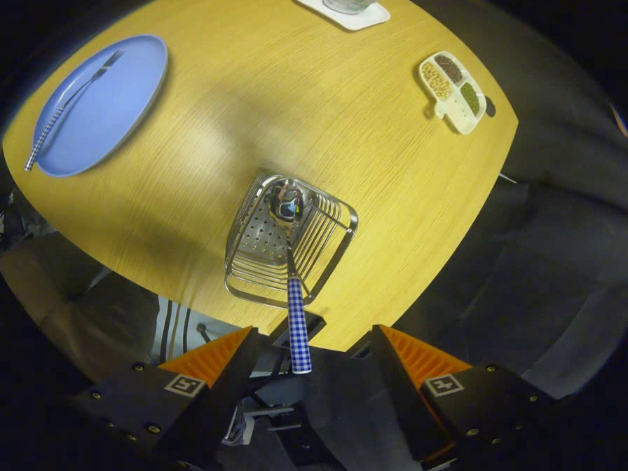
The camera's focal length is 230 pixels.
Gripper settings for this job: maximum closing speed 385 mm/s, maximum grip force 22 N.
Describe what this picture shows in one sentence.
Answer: A wrist or hand-held camera looks down past two black-and-orange gripper fingers at a wooden-topped table with a blue plate and fork, a metal wire basket with a checkered-handled spoon, and a small white divided dish of what look like beans or grains.
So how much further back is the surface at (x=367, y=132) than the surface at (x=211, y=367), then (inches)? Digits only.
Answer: 7
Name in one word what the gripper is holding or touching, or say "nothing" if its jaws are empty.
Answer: Nothing
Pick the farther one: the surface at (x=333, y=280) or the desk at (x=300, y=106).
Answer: surface at (x=333, y=280)
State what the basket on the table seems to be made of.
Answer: Shiny metal, likely steel
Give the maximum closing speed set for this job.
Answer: 385 mm/s
